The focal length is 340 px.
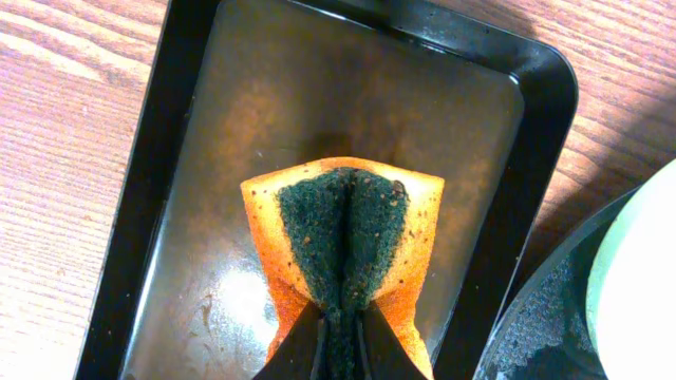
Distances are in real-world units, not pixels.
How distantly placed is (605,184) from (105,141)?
29.0cm

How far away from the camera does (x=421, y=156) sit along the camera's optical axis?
0.19m

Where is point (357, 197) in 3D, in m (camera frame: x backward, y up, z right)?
(-0.087, -0.002, 0.004)

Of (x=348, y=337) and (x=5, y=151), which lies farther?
(x=5, y=151)

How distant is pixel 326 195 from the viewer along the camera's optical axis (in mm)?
87

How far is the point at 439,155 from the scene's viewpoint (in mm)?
193

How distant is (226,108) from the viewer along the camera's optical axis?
18.3 cm

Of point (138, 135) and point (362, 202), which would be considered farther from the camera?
point (138, 135)

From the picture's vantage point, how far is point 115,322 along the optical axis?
0.17 meters

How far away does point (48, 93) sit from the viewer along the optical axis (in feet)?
0.60

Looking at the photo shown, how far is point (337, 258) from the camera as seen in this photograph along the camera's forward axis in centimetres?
8.4

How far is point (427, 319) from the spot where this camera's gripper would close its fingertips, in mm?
128

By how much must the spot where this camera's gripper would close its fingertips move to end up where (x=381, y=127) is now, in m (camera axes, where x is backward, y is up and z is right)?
(-0.094, 0.069, 0.023)

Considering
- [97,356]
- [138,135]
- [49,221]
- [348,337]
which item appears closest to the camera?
[348,337]

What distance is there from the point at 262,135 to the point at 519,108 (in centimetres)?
14.3

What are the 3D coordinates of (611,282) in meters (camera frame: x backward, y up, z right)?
(-0.173, -0.047, 0.138)

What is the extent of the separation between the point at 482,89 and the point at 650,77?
10.4cm

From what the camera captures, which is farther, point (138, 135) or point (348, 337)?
point (138, 135)

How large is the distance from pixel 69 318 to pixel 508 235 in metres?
0.25

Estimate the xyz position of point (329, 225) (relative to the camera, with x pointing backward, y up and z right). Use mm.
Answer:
(-85, -9, -3)

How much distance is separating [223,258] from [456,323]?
13.9 cm

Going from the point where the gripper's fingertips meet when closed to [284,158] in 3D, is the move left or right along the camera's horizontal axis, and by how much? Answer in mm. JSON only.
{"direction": "left", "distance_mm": 30}

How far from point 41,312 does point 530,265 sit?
289 millimetres

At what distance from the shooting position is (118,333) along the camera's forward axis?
0.18 m

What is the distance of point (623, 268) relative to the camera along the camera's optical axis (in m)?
0.17

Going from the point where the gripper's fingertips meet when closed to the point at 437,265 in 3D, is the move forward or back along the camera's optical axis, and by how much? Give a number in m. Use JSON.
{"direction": "forward", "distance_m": 0.105}

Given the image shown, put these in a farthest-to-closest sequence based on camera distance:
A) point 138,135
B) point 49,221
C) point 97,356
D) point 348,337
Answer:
point 49,221 > point 97,356 > point 138,135 > point 348,337
